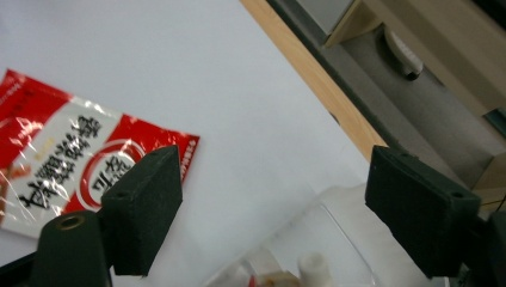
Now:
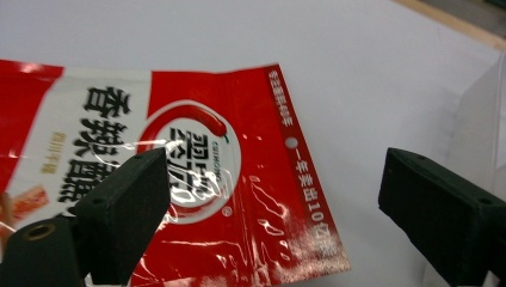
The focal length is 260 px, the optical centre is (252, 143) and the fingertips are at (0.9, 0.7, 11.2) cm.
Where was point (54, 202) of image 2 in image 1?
[32, 175]
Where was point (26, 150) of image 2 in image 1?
[32, 143]
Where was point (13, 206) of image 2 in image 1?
[13, 171]
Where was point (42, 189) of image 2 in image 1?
[29, 167]
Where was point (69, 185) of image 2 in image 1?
[43, 169]
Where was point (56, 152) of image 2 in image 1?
[45, 149]
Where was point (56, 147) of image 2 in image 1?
[46, 146]
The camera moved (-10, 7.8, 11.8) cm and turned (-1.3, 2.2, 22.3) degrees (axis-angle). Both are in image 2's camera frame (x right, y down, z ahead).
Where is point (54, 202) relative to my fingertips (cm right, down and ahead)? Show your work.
Match in image 1: (32, 175)
Lens distortion: small
Without the rotation = (32, 175) rotated by (1.3, -2.2, -22.3) degrees = (45, 255)
Disparity in y = 255 - 202 = 53 px
Pixels from centre = 255 - 143 = 112 px
Depth = (focal length * move down - pixels from centre * move ahead) / disparity = (260 * 7.8 - 112 * 11.8) / 53 = (2028 - 1321.6) / 53 = 706.4 / 53 = 13.3 cm
Right of the camera = (x - centre x) * depth / focal length = (54 - 252) * 13.3 / 260 = -10.1 cm
Down from the camera = (y - centre y) * depth / focal length = (202 - 143) * 13.3 / 260 = 3.0 cm
Offset = (right, down, depth) - fingertips = (-10.1, 3.0, 13.3) - (0.9, 0.7, 11.2) = (-11.0, 2.3, 2.1) cm
Between the fingers? no
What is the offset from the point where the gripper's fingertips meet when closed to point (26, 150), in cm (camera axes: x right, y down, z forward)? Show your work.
Match in image 1: (32, 143)
Lens distortion: small
Without the rotation = (32, 143) rotated by (1.3, -2.2, -22.3) degrees = (31, 225)
Disparity in y = 225 - 150 = 75 px
Pixels from centre = 225 - 143 = 82 px
Depth = (focal length * move down - pixels from centre * move ahead) / disparity = (260 * 7.8 - 82 * 11.8) / 75 = (2028 - 967.6) / 75 = 1060.4 / 75 = 14.1 cm
Right of the camera = (x - centre x) * depth / focal length = (26 - 252) * 14.1 / 260 = -12.3 cm
Down from the camera = (y - centre y) * depth / focal length = (150 - 143) * 14.1 / 260 = 0.4 cm
Offset = (right, down, depth) - fingertips = (-12.3, 0.4, 14.1) - (0.9, 0.7, 11.2) = (-13.2, -0.3, 2.9) cm
Between the fingers? no
